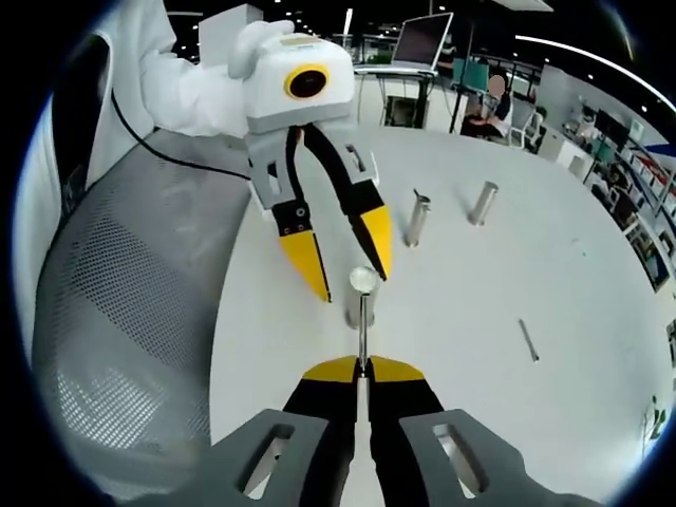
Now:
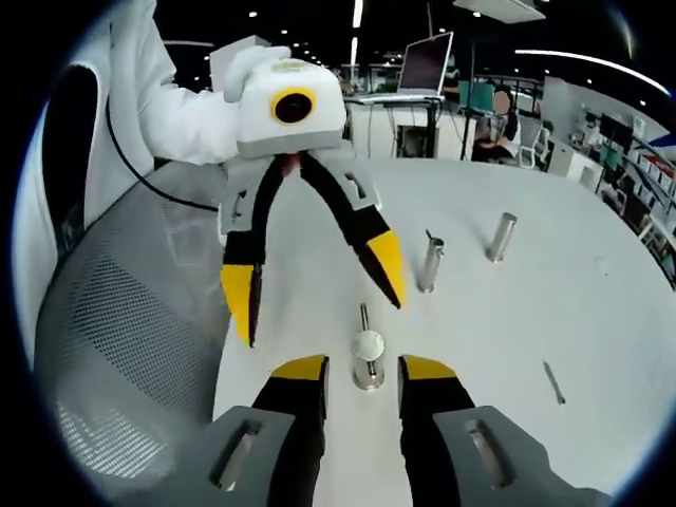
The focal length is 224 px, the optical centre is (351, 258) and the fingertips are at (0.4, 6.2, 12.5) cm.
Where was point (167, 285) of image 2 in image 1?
[163, 239]
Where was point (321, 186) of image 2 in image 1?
[323, 156]
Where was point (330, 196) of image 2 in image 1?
[330, 166]
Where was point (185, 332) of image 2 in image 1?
[181, 285]
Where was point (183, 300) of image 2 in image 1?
[179, 253]
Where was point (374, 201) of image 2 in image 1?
[372, 175]
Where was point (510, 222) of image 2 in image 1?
[492, 190]
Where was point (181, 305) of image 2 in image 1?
[177, 259]
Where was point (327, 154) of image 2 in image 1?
[330, 126]
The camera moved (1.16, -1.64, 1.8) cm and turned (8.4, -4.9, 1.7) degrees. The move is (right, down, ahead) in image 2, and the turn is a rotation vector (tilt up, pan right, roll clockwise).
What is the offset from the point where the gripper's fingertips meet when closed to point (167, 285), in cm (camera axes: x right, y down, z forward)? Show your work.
Same point in image 1: (163, 239)
Lens distortion: too large to triangulate
Depth by eye ≈ 18.4 cm
Right of the camera ≈ -20.3 cm
Down from the camera ≈ 3.1 cm
From the fingertips = (right, down, depth) − fingertips = (-20.3, 3.1, 18.4) − (0.4, 6.2, 12.5) = (-20.7, -3.1, 5.9) cm
Between the fingers? no
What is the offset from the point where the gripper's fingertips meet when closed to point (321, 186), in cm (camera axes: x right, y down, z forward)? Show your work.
Same point in image 1: (323, 156)
Lens distortion: too large to triangulate
Depth by eye ≈ 16.1 cm
Right of the camera ≈ -2.2 cm
Down from the camera ≈ -5.4 cm
From the fingertips = (right, down, depth) − fingertips = (-2.2, -5.4, 16.1) − (0.4, 6.2, 12.5) = (-2.6, -11.6, 3.6) cm
Between the fingers? no
